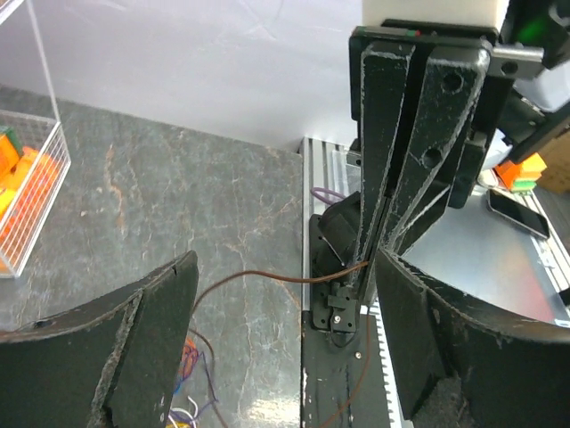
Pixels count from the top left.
Question: What's the camera depth reading for pixel x=262, y=41, in inches?
Answer: 22.8 inches.

Question: Find the depth of pixel x=496, y=185. (Unit: inches)
Answer: 31.8 inches.

Question: the depth at pixel x=64, y=30, in inches?
Answer: 22.0 inches.

